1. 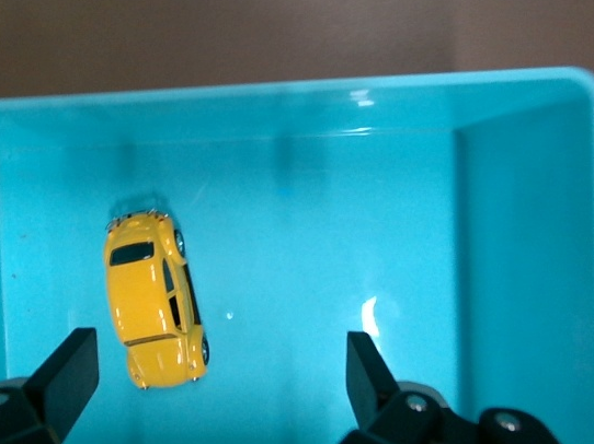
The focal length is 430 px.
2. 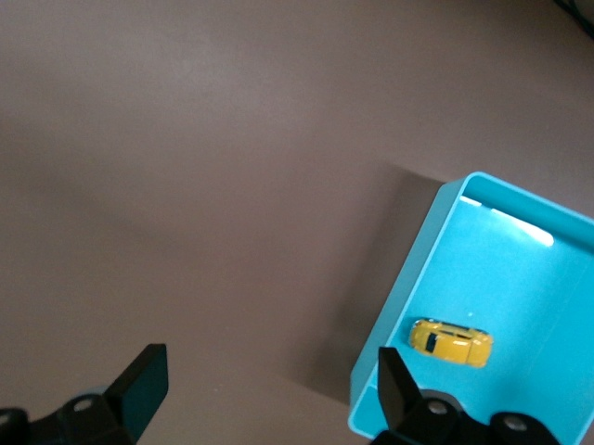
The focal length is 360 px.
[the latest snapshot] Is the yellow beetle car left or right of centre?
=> Right.
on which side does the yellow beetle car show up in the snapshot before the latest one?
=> Left.
